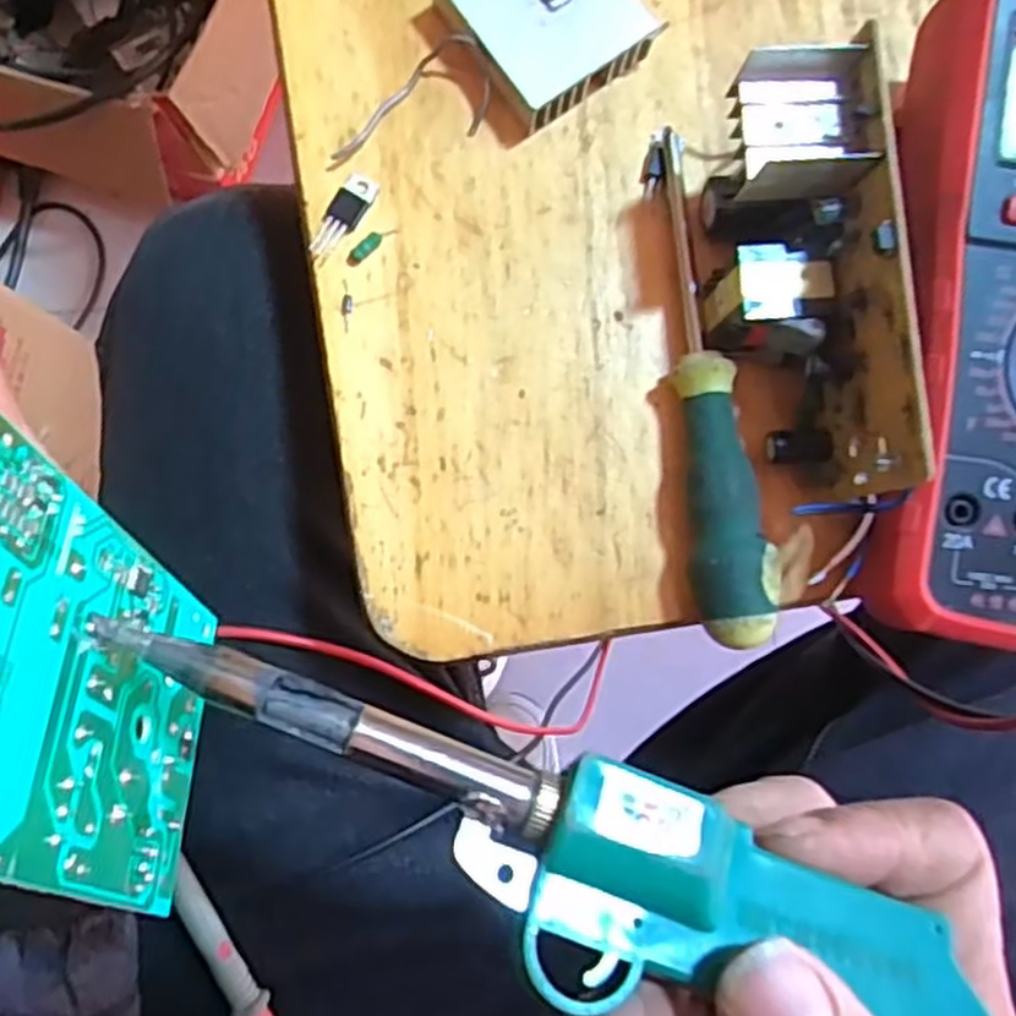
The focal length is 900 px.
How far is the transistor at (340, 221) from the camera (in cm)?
27.9
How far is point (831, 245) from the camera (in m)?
0.234
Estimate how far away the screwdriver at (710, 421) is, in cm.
26.8
